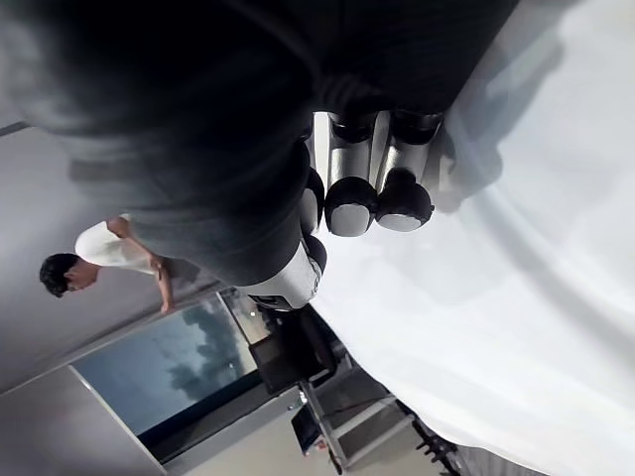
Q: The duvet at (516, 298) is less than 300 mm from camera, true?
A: yes
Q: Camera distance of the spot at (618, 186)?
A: around 94 mm
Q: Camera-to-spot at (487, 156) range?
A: around 122 mm
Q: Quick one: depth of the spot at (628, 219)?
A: around 98 mm
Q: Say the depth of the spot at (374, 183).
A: around 134 mm
